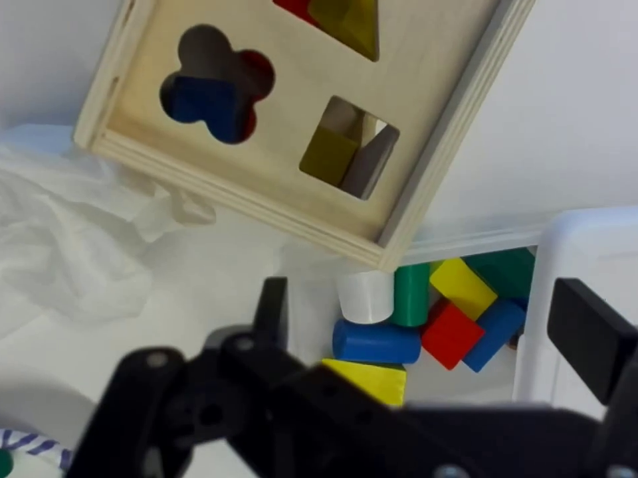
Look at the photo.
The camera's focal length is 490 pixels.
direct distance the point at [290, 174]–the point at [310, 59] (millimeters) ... 46
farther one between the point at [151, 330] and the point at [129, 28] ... point at [151, 330]
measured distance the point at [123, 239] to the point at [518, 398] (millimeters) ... 246
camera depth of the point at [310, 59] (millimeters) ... 194
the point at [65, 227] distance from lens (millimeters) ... 273
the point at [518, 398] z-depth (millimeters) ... 280
